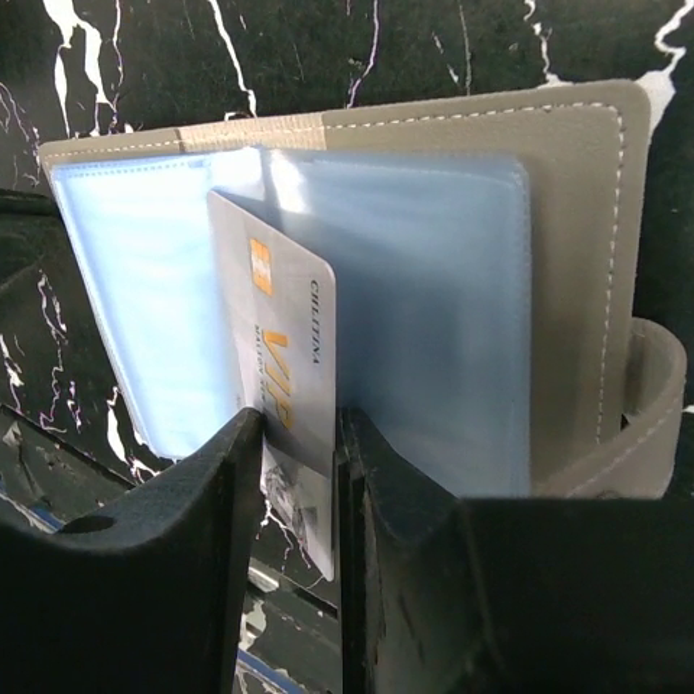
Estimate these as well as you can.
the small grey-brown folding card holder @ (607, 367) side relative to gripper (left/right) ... Right
